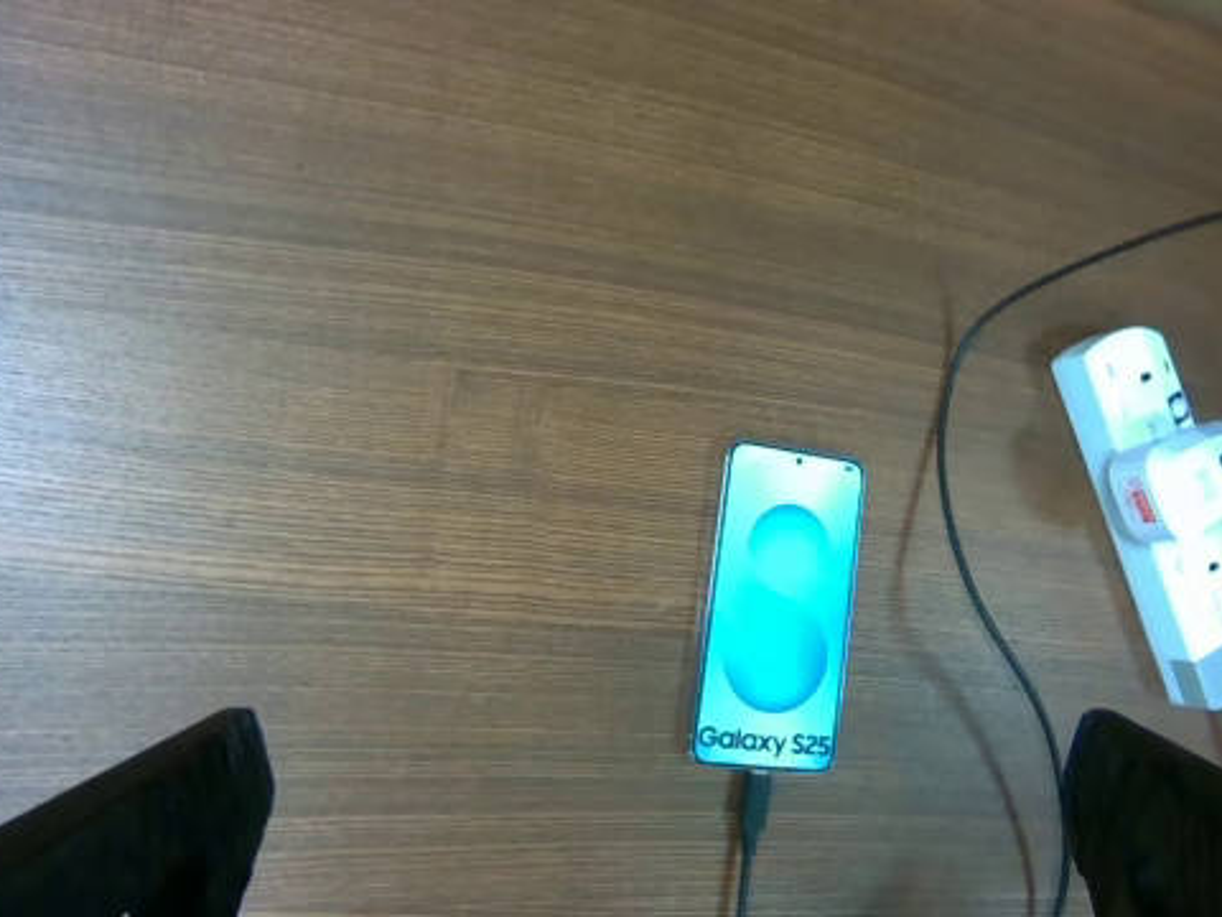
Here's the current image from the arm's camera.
The phone has a depth from the camera of 0.38 m.
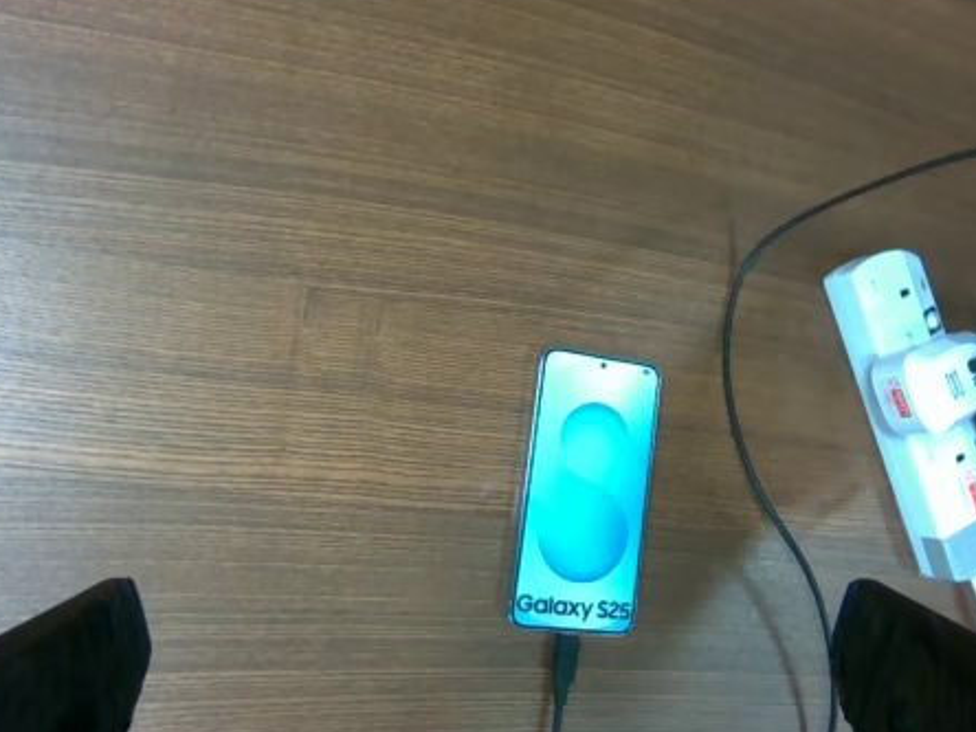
The phone has a depth from the camera of 0.39 m.
